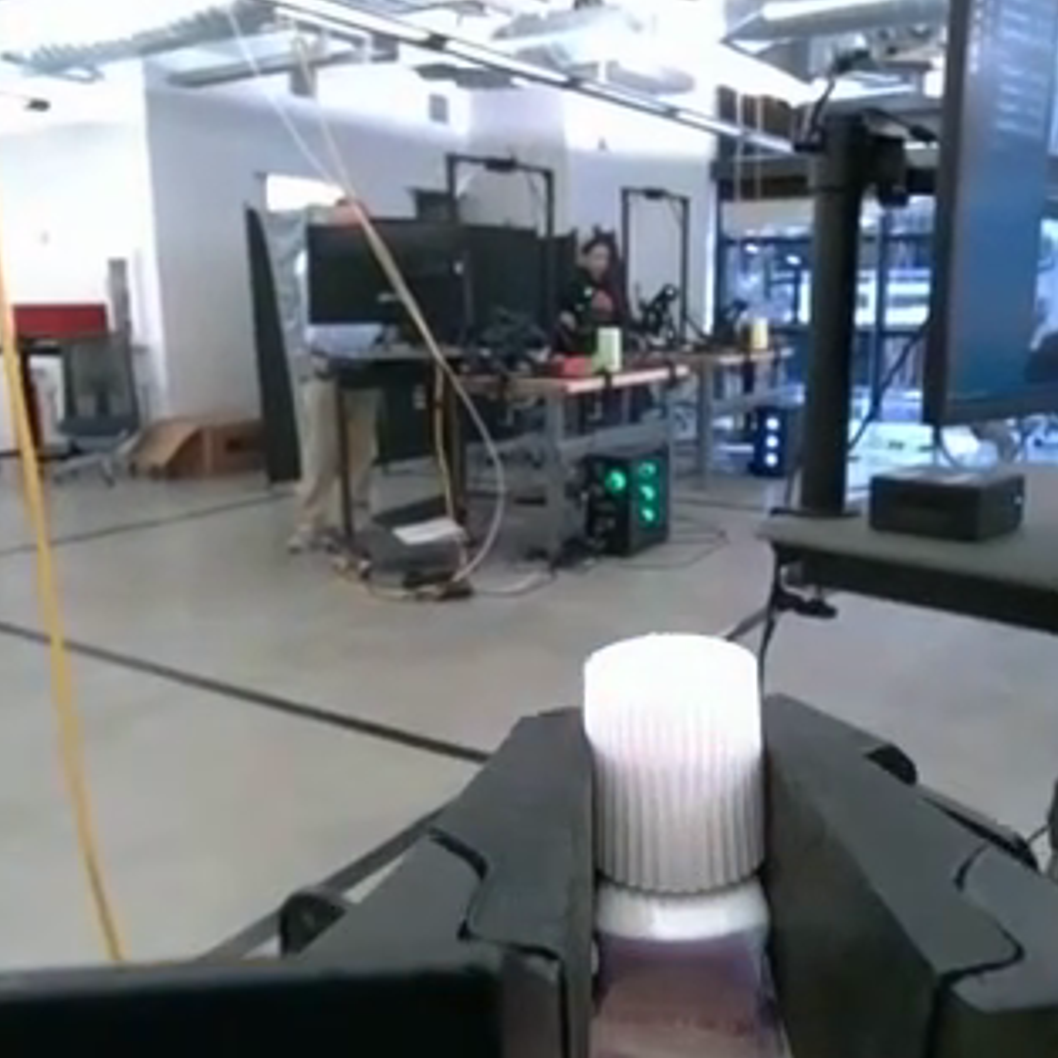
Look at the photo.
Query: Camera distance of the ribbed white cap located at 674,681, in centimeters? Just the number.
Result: 9.1
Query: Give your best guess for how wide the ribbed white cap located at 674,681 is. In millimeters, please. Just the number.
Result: 14
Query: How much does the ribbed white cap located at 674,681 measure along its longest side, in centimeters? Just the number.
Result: 2.2
